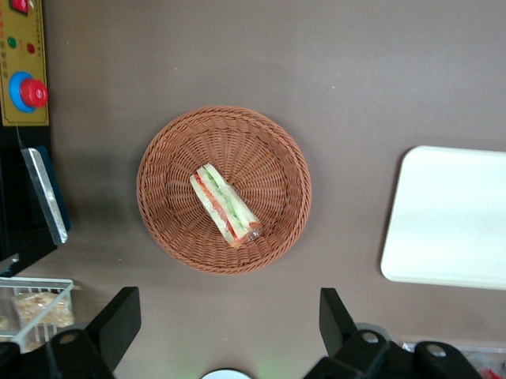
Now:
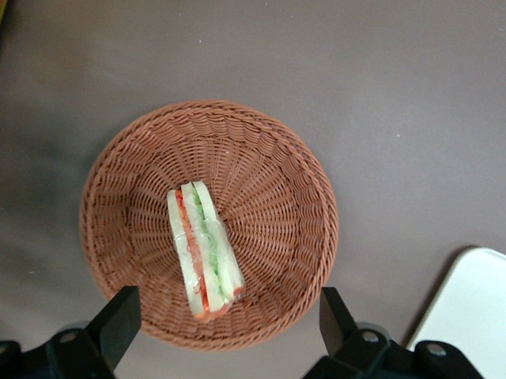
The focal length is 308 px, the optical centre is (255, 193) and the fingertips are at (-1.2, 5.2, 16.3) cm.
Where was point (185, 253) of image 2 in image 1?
[213, 211]
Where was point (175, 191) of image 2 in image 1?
[193, 175]
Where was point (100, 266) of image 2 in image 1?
[163, 238]
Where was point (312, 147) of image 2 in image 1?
[275, 115]
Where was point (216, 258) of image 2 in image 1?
[233, 207]
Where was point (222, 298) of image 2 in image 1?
[242, 229]
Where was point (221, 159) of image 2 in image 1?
[217, 144]
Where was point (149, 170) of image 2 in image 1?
[172, 167]
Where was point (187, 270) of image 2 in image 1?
[217, 220]
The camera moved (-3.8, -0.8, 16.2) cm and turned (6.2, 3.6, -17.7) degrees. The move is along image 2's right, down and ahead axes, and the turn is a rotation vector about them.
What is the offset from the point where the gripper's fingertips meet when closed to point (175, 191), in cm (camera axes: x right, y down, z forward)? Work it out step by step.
Same point in image 1: (193, 175)
Lens distortion: small
With the camera's turn undone = (193, 175) rotated by (-6.2, -3.6, 17.7) degrees = (177, 187)
Disparity in y = 187 − 191 = -4 px, too small to triangulate
Depth by eye ≈ 35.8 cm
Right of the camera = (x − centre x) × depth ÷ focal length = (175 − 255) × 35.8 ÷ 308 = -9.3 cm
Down from the camera = (y − centre y) × depth ÷ focal length = (191 − 193) × 35.8 ÷ 308 = -0.2 cm
From the fingertips = (right, down, depth) − fingertips = (-9.3, -0.2, 35.8) − (-1.2, 5.2, 16.3) = (-8.1, -5.4, 19.5) cm
Would closing now pinch that exact spot? no
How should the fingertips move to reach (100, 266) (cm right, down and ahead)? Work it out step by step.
Same point in image 1: (163, 238)
Lens distortion: small
With the camera's turn undone = (163, 238) rotated by (-6.2, -3.6, 17.7) degrees = (125, 239)
Disparity in y = 239 − 266 = -27 px
Pixels from centre = 239 − 193 = 46 px
Depth = (focal length × move down − pixels from centre × move ahead) ÷ disparity = (308 × (-0.8) − 46 × 16.2) ÷ (-27) = (-246.4 − 745.2) ÷ (-27) = -991.6 ÷ (-27) = 36.7 cm
Right of the camera ≈ -18.7 cm
Down from the camera ≈ 8.8 cm
From the fingertips = (right, down, depth) − fingertips = (-18.7, 8.8, 36.7) − (-1.2, 5.2, 16.3) = (-17.5, 3.6, 20.4) cm
Would closing now pinch that exact spot? no
